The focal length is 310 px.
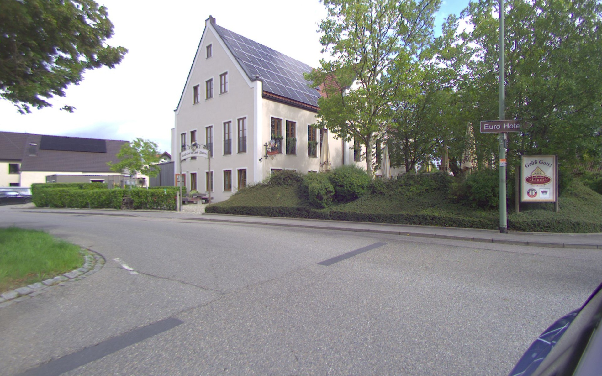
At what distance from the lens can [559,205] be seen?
9.41 meters

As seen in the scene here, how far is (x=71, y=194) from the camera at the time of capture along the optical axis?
71.5 feet

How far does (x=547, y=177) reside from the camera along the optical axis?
9391 mm

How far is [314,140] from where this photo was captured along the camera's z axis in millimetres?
24343

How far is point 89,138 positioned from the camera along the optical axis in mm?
46166

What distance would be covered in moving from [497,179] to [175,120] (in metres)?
25.9

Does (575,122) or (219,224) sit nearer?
(575,122)

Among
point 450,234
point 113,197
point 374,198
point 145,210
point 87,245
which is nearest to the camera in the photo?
point 87,245

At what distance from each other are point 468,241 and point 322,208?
18.1 ft

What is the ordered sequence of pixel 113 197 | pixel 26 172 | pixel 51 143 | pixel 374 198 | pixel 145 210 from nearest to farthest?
1. pixel 374 198
2. pixel 145 210
3. pixel 113 197
4. pixel 26 172
5. pixel 51 143

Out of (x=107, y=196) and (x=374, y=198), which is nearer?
(x=374, y=198)

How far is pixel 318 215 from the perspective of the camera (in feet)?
40.6

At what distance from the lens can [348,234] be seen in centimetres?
924

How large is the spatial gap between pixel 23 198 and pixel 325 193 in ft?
120

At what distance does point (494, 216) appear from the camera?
31.5ft

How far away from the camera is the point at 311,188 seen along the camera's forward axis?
12418mm

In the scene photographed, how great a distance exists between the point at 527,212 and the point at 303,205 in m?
7.52

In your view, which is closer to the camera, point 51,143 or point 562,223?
point 562,223

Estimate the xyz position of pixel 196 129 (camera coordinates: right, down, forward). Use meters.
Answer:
(-8.37, -4.41, 25.82)

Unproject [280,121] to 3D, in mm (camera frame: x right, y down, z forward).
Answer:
(-1144, -4298, 21974)

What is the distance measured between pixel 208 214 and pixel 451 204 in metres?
10.4

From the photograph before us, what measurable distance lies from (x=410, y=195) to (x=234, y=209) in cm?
772

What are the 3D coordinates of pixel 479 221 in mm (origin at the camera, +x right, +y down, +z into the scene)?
(5664, 1106, 9639)
